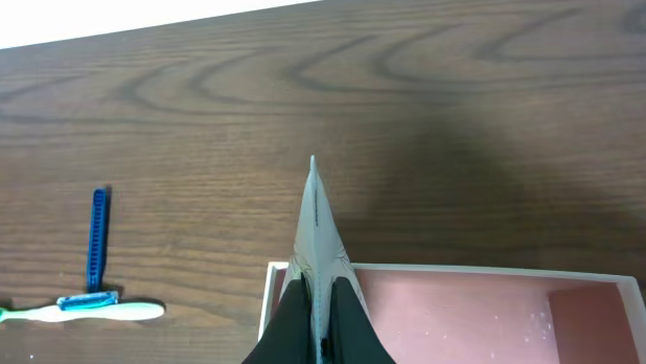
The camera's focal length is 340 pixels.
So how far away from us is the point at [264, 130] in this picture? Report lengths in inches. 13.4
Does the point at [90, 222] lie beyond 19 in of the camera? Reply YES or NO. NO
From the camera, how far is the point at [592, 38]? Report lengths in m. 0.326
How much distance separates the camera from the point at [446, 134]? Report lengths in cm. 31.1
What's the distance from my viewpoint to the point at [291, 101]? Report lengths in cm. 34.9
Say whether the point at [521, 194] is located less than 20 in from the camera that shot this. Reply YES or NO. YES
